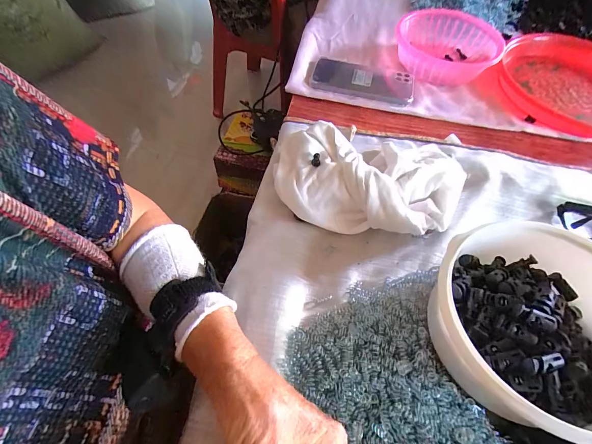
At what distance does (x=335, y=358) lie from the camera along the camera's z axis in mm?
268

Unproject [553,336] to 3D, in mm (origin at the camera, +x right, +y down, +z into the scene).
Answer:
(194, 87, 227)

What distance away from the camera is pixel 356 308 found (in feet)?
0.985

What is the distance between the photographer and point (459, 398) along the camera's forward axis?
246 millimetres

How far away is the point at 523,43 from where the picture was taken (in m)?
0.584

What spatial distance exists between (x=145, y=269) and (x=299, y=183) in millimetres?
183

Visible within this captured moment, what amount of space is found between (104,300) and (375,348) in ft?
0.758

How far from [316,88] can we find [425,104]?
0.186 m

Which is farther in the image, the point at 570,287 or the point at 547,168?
the point at 547,168

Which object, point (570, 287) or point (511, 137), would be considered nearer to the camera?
point (570, 287)

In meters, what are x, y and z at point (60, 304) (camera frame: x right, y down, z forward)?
(-0.161, 0.056, 0.206)

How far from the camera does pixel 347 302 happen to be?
30.9cm

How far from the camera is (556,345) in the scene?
0.226 metres

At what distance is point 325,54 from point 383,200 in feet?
1.442

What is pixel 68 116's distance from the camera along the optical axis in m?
0.243

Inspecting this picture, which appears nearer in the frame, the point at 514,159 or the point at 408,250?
the point at 408,250

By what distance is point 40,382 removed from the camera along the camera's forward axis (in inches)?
8.09

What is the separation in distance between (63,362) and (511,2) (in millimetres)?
984

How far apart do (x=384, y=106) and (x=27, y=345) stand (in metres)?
0.520

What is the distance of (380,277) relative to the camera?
324 mm

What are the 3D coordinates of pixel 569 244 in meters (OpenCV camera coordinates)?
(0.242, 0.020, 0.267)

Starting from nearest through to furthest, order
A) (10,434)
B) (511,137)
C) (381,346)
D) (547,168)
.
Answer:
(10,434) < (381,346) < (547,168) < (511,137)

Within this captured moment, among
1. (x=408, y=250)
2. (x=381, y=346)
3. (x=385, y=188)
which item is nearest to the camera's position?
(x=381, y=346)
